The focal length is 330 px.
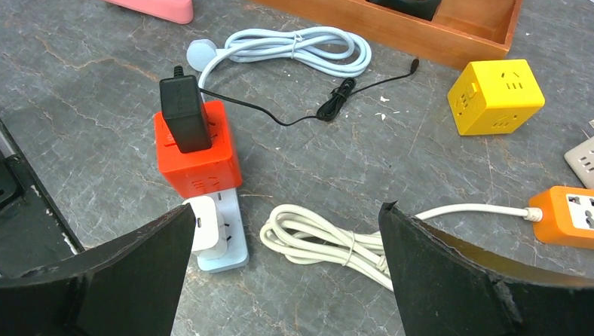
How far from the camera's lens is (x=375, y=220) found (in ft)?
1.070

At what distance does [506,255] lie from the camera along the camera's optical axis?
12.37 inches

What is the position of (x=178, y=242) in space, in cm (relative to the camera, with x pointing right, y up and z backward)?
(-4.6, -2.9, -12.5)

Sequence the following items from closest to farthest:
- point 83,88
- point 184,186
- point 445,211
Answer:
1. point 184,186
2. point 445,211
3. point 83,88

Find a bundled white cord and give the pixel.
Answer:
[326,236]

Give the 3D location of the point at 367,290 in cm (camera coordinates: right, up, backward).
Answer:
(6.5, -11.2, -29.7)

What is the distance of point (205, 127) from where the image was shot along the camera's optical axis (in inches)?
9.28

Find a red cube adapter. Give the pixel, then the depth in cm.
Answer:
(197, 162), 25.5 cm

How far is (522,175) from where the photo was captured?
35.1cm

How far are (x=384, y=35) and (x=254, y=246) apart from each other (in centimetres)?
30.4

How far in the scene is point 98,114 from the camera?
373 mm

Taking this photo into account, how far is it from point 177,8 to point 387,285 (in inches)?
15.91

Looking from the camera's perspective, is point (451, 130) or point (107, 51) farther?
point (107, 51)

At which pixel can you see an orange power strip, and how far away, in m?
(571,218), 0.299 m

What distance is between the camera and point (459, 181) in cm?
34.6

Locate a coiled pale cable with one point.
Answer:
(297, 49)

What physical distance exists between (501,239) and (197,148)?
300 mm

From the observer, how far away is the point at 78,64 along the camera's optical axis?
0.406m

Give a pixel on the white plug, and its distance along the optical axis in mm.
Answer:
[206, 224], 249 mm

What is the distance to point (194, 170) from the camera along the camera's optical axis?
0.259 metres

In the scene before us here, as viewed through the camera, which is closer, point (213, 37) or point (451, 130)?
point (451, 130)

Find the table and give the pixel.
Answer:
[425,157]

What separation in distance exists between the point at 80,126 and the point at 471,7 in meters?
0.506
